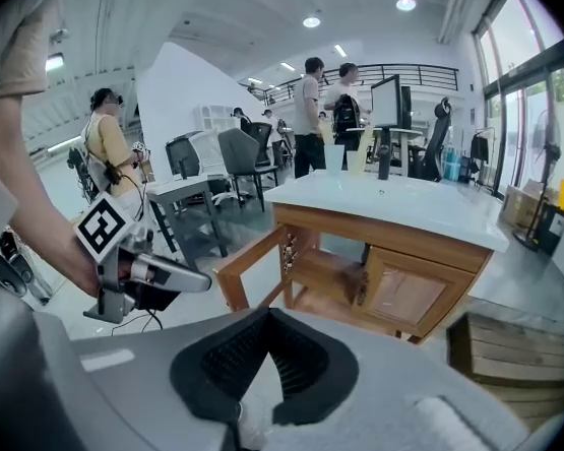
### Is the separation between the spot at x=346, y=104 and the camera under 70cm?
no

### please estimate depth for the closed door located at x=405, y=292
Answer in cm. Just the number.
33.3

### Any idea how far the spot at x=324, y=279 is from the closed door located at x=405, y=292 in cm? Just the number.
29.2

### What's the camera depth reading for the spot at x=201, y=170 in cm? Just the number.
161.9

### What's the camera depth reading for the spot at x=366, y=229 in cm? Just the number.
33.7

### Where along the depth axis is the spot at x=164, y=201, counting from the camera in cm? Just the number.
85.6

